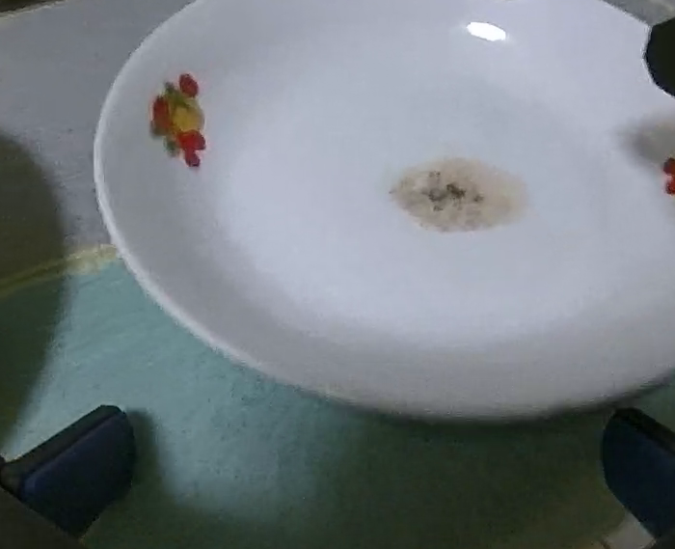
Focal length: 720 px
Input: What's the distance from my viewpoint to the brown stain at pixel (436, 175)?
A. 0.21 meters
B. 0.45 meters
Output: A
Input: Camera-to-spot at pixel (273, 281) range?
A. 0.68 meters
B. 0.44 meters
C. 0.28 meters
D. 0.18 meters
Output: D
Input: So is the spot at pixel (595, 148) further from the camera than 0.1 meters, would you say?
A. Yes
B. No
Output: A
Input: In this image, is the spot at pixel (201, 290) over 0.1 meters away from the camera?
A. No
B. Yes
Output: B
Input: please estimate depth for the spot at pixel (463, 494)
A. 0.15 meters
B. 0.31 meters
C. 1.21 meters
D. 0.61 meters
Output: A
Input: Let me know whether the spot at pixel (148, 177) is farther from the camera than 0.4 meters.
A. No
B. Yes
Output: A
